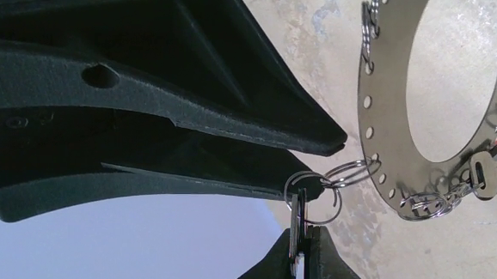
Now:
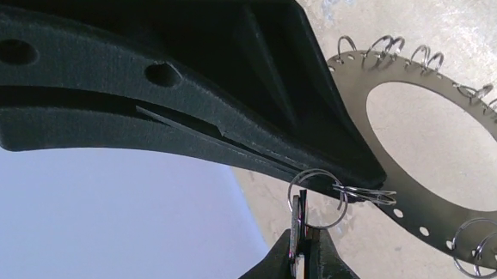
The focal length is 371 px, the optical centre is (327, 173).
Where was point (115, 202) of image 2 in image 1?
[155, 241]
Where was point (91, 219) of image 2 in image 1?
[135, 261]
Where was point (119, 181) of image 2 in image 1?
[156, 221]
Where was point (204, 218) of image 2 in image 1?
[240, 245]
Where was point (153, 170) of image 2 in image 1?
[186, 206]
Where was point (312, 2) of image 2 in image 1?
[303, 20]
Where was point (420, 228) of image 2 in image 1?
moved
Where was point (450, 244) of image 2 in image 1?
moved
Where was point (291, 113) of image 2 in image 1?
moved
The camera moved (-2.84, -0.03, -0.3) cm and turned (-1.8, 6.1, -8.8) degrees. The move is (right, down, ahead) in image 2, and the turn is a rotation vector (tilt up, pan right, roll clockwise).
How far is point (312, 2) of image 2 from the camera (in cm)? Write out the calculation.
Same point in image 1: (303, 20)
Lens distortion: small
With the camera's turn undone = (303, 20) rotated by (1.8, -6.1, 8.8) degrees = (288, 0)
Parallax in x = 288 − 312 = -24 px
Pixels from centre = 288 − 327 = -39 px
Depth = (focal length × move right − pixels from centre × move ahead) / parallax = (371 × (-2.84) − (-39) × (-0.3)) / (-24) = (-1053.64 − 11.7) / (-24) = -1065.34 / (-24) = 44.4 cm
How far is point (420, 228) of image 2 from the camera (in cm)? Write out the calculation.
Same point in image 1: it moved, so can't triangulate
Depth by eye ≈ 13.5 cm
